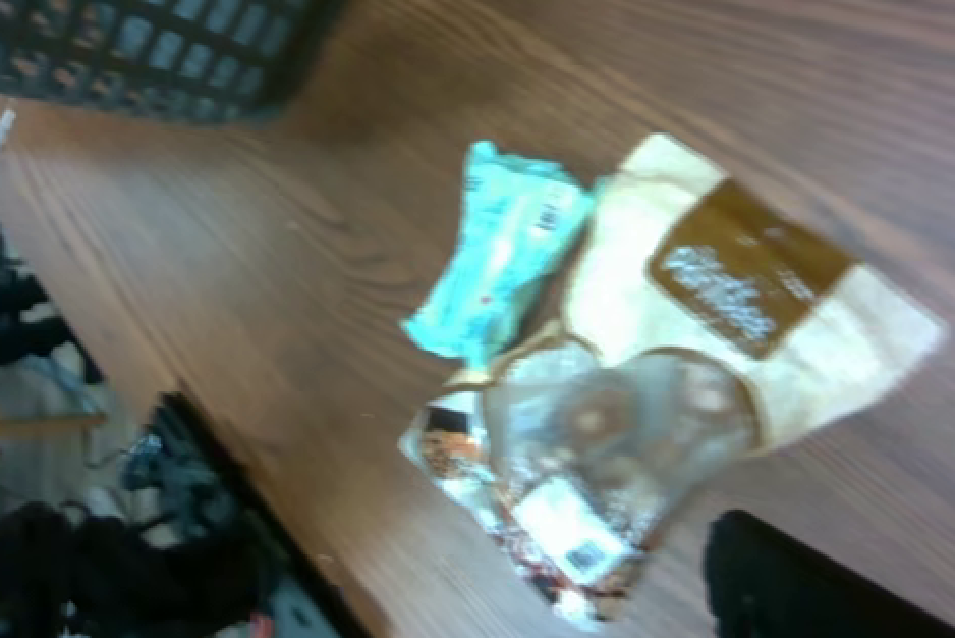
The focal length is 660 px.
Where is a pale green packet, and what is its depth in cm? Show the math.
Pixel: (528, 202)
Opposite edges: (461, 358), (538, 160)
Size in the image = √((538 − 461)² + (358 − 160)²) = 212 px
Real size ≈ 11.4 cm
Depth = focal length × real size / size in the image = 660 × 11.4 / 212 = 35.5 cm
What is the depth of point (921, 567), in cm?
27.7
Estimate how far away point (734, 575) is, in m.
0.088
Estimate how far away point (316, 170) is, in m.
0.469
